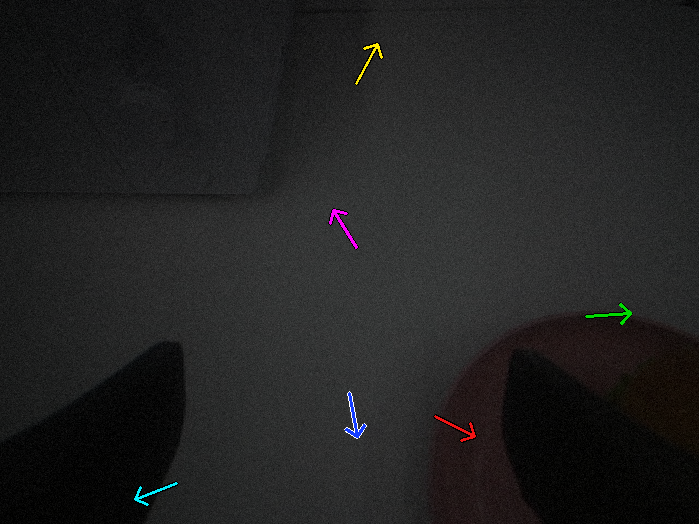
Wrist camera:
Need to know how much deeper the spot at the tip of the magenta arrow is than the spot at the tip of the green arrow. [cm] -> 5.9
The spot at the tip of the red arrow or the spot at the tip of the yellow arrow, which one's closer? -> spot at the tip of the red arrow
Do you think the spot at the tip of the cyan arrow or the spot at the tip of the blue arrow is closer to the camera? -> spot at the tip of the cyan arrow
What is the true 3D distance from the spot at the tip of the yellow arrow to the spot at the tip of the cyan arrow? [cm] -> 49.4
